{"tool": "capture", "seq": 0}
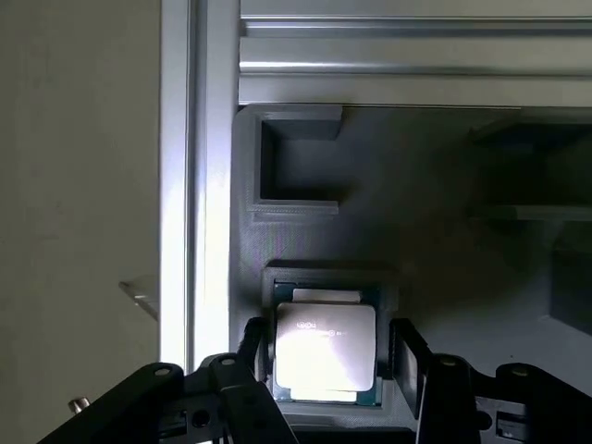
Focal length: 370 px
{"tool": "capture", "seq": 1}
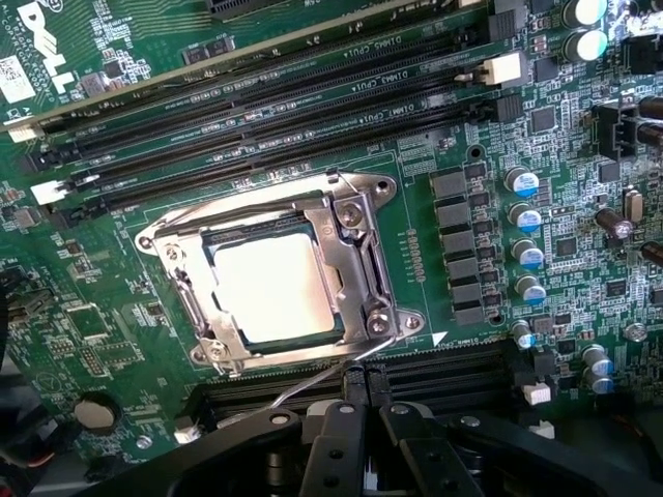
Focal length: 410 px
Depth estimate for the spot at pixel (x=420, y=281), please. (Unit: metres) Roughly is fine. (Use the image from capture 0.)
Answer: 0.16 m
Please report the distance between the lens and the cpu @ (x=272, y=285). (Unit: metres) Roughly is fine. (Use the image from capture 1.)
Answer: 0.16 m
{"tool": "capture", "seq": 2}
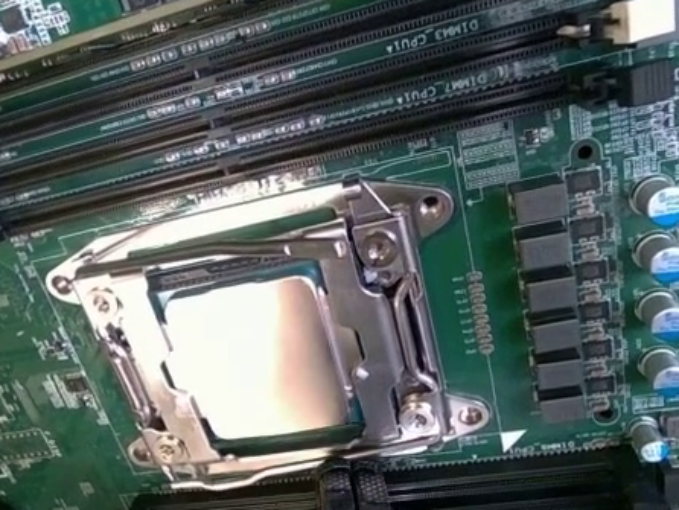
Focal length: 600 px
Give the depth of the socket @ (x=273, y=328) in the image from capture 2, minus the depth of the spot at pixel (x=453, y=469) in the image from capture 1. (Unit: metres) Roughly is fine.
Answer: 0.07 m
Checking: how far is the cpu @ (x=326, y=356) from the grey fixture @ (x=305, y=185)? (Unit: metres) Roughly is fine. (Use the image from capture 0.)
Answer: 0.07 m
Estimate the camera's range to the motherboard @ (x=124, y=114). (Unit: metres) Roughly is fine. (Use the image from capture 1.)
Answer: 0.14 m
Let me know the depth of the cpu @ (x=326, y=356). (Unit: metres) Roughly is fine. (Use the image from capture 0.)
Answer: 0.15 m
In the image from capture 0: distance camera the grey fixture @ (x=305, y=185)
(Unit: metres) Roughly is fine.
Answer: 0.16 m
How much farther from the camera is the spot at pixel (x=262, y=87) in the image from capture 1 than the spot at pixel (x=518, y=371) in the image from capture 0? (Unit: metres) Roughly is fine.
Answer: 0.03 m
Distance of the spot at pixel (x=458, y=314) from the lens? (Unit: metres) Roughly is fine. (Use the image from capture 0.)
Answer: 0.16 m
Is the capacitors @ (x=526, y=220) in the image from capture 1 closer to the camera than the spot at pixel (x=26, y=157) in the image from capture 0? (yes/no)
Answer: Yes
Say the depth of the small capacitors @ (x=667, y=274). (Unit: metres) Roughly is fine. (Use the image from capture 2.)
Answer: 0.13 m
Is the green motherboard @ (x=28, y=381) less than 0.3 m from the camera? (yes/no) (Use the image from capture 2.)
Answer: Yes
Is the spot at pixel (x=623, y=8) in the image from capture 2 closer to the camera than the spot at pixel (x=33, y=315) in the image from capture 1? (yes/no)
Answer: Yes
